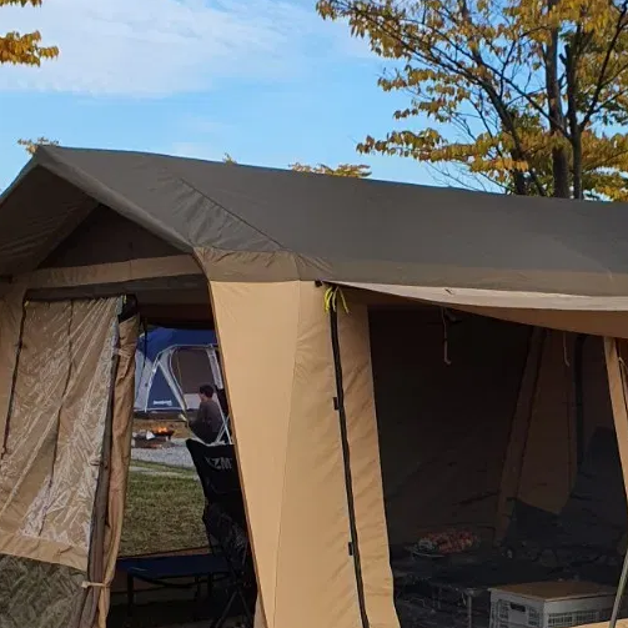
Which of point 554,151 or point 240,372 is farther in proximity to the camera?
point 554,151

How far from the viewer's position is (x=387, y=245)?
5518mm

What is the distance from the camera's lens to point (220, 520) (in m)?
6.81

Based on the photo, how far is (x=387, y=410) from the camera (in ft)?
19.0

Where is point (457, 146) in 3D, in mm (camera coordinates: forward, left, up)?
(12566, -1308, 1506)

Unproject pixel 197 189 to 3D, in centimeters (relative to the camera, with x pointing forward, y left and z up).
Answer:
(543, 44, 47)

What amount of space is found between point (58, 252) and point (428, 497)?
207cm

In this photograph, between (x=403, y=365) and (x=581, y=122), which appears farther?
(x=581, y=122)

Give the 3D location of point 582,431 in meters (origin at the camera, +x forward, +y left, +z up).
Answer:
(6.34, -1.26, -0.54)

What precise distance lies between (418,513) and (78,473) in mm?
1575

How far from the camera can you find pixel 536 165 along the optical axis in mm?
12866

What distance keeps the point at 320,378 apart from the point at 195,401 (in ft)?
61.0

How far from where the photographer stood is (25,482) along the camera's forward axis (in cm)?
632

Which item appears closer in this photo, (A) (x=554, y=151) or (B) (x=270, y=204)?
(B) (x=270, y=204)

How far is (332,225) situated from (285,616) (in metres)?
1.61

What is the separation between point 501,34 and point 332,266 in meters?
7.45

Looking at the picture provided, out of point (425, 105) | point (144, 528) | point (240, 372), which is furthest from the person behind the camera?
point (425, 105)

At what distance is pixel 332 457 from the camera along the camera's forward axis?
16.5 ft

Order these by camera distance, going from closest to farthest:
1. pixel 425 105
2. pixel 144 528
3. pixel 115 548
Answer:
pixel 115 548 → pixel 144 528 → pixel 425 105

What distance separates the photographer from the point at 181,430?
2072cm

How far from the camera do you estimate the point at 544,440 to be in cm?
664

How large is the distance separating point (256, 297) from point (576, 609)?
199cm

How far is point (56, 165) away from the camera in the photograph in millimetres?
5527
